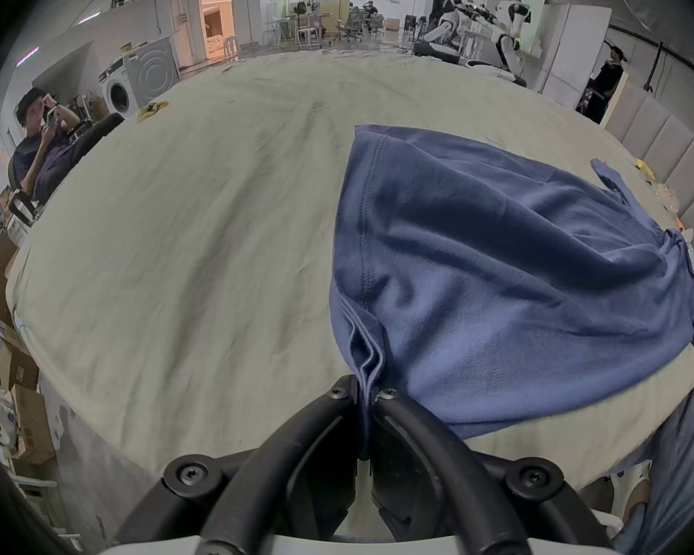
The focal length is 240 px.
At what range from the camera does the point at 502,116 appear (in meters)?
0.315

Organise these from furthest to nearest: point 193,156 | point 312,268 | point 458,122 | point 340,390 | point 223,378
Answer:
point 458,122, point 193,156, point 312,268, point 223,378, point 340,390

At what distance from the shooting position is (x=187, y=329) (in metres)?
0.125

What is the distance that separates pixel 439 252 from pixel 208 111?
44.3 centimetres

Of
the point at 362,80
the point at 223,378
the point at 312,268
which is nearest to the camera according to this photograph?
the point at 223,378

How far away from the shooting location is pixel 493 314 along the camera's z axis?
12.4 cm

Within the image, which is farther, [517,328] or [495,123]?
[495,123]

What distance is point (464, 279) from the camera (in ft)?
0.433

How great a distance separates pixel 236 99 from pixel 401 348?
485mm

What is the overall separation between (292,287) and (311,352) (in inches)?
1.63

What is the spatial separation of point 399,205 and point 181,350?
0.161 metres

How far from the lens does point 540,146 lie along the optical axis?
0.882 ft

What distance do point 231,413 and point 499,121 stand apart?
0.502 metres

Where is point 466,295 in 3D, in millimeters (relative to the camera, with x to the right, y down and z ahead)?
(71, 11, 130)

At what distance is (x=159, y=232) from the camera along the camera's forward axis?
0.165m

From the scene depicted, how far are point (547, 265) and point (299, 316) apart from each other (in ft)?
0.575

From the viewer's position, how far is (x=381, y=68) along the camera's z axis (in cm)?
43.8

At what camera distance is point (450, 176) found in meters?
0.136

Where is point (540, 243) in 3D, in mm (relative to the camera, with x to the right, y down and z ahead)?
(137, -24, 131)

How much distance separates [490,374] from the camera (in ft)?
0.355

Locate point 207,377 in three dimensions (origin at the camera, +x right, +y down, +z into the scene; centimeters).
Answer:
(-7.8, 5.6, 11.3)

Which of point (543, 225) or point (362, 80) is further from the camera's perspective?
point (362, 80)

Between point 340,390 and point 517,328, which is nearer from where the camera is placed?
point 340,390
